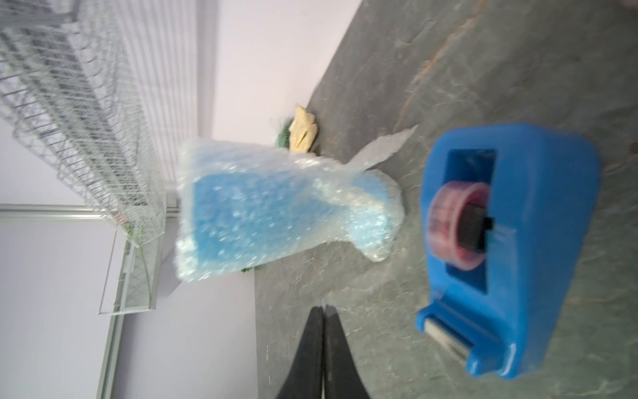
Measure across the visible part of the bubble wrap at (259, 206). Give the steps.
Real size ≈ 16.4 cm
Endpoints: (180, 211), (400, 198)
Apparent size = √((400 − 180)² + (211 − 198)²) = 220 px
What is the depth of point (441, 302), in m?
0.14
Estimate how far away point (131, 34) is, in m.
0.31
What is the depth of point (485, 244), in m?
0.10
